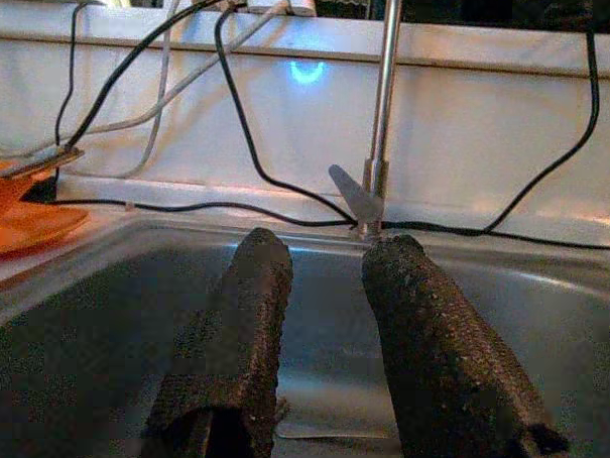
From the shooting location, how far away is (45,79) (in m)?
0.485

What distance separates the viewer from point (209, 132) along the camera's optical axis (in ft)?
1.611

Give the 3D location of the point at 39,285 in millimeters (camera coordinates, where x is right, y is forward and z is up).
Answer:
(-191, 286, -41)

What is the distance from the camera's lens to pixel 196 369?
0.060 meters

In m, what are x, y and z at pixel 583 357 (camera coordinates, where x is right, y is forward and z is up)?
(0.254, 0.366, -0.117)

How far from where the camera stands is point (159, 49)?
1.527 ft

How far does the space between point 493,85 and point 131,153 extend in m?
0.448

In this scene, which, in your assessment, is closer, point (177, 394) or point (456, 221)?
point (177, 394)

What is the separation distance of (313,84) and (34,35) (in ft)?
1.105

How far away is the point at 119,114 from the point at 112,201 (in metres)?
0.107

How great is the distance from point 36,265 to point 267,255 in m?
0.298

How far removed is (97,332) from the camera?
1.065 feet

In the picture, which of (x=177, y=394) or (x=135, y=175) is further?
(x=135, y=175)

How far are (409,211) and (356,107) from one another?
0.472 feet

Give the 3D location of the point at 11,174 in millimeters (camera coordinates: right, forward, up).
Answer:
(-235, 316, 44)

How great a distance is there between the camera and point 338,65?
1.507 ft

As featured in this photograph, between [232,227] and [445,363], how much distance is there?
16.12 inches

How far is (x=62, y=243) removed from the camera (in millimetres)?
368

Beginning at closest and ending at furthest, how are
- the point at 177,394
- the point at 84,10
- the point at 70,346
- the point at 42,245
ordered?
the point at 177,394 → the point at 70,346 → the point at 42,245 → the point at 84,10

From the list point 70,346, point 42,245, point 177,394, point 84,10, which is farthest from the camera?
point 84,10

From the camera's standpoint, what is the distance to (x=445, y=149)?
0.481 meters

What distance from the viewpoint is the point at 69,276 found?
30.6cm

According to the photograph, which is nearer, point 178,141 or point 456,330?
point 456,330
